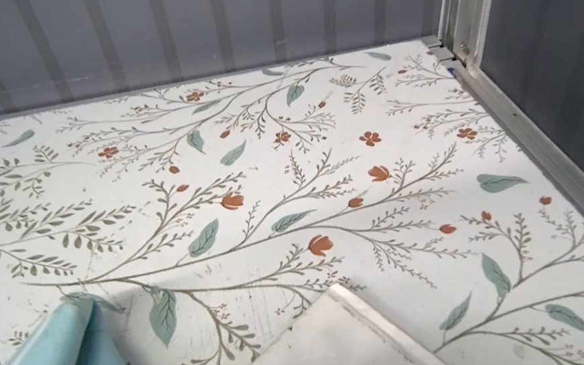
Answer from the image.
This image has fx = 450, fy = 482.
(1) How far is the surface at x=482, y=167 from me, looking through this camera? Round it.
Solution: 0.31 metres
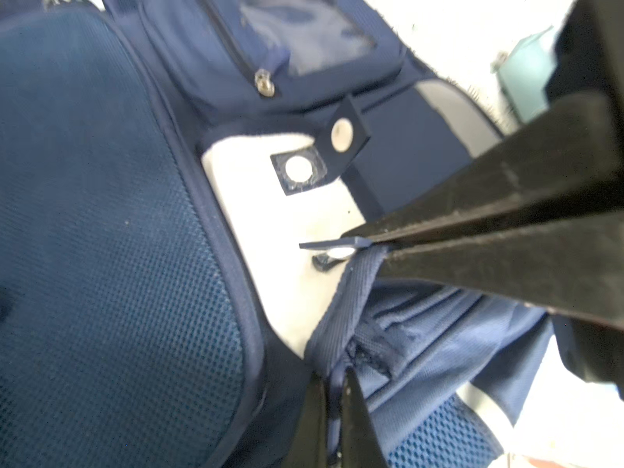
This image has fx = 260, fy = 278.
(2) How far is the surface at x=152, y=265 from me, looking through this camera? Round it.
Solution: 0.10 metres
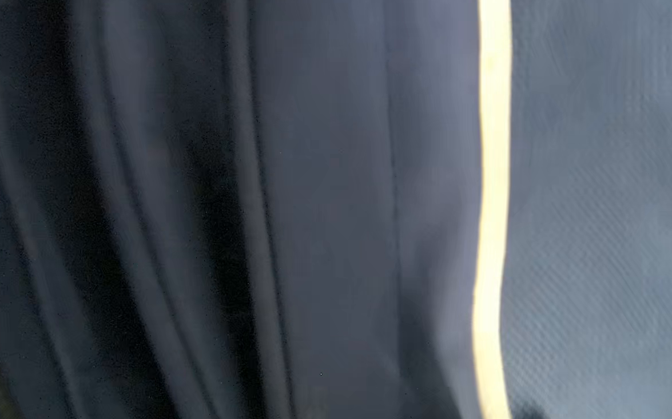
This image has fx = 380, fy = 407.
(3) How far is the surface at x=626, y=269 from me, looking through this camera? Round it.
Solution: 0.10 metres
